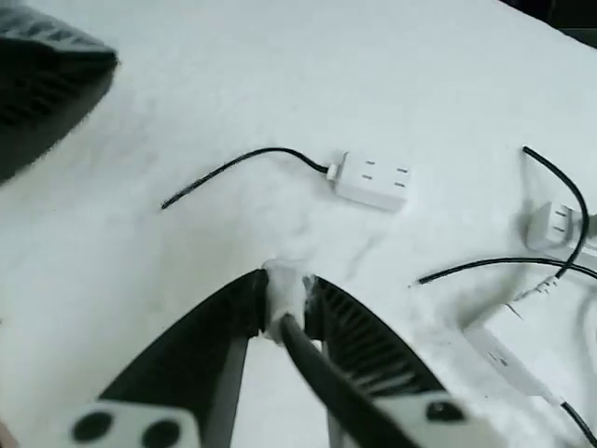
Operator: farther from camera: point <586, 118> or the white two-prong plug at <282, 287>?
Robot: Point <586, 118> is more distant.
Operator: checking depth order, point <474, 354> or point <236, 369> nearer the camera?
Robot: Point <236, 369>, it seems.
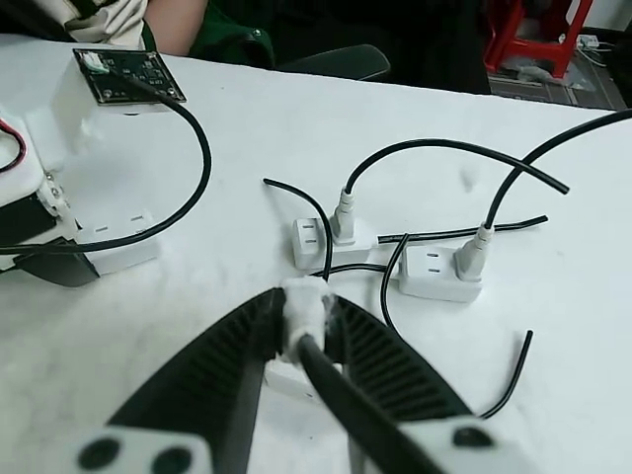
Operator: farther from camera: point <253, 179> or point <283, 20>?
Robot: Point <283, 20> is more distant.
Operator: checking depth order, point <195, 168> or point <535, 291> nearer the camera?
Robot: Point <535, 291>, it seems.
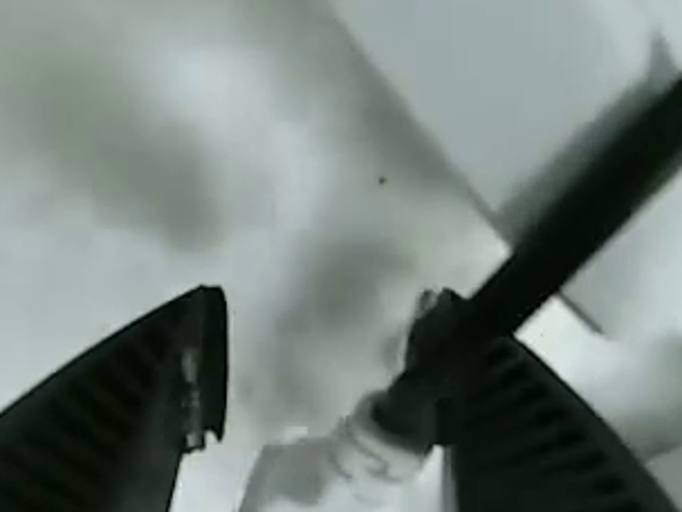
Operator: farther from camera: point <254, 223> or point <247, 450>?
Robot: Point <247, 450> is more distant.
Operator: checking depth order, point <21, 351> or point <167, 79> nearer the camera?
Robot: Point <167, 79>, it seems.
